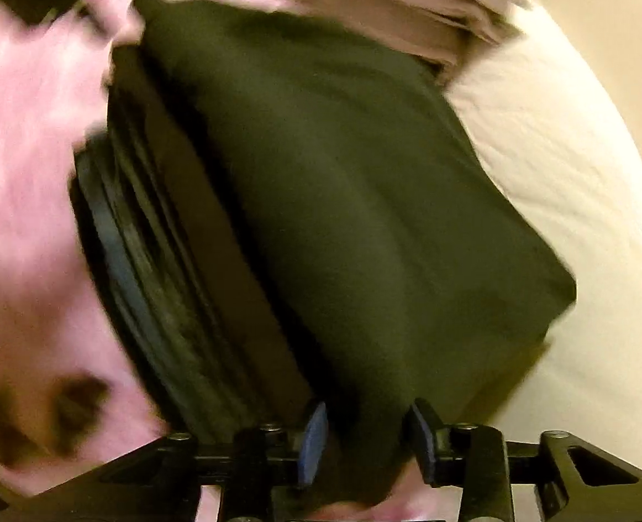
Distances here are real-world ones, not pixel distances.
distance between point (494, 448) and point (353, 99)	21.1 cm
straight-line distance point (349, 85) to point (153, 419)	25.0 cm
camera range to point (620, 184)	37.2 cm
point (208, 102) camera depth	17.3 cm
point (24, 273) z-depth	25.5 cm
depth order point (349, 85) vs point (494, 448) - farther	point (349, 85)
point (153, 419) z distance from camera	25.0 cm
